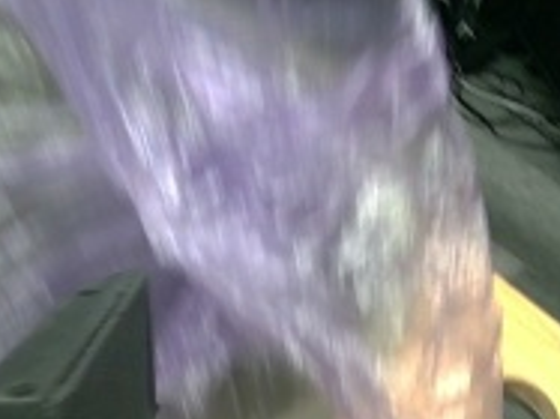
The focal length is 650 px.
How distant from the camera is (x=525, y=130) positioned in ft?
6.042

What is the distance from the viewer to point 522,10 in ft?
6.440

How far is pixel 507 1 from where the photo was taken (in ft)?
6.380

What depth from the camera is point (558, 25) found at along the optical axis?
1804mm

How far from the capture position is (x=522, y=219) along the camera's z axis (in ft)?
5.098

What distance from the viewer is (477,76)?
2.003 metres

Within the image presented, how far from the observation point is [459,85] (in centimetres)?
195.3

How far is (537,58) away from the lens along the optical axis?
1.897 metres
